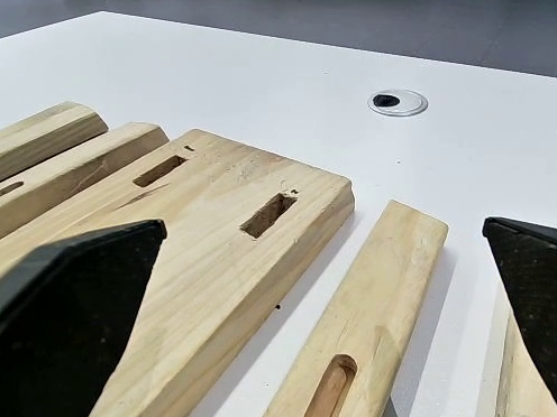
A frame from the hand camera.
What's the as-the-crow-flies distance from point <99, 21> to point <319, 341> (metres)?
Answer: The distance is about 0.782 m.
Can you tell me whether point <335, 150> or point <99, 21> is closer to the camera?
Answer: That would be point <335, 150>.
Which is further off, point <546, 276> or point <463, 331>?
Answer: It's point <463, 331>.
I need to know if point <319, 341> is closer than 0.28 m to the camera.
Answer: yes
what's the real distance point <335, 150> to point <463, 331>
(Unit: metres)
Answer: ~0.171 m
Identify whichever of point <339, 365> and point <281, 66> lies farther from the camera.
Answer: Point <281, 66> sits farther back.
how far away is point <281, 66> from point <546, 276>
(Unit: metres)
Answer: ~0.418 m
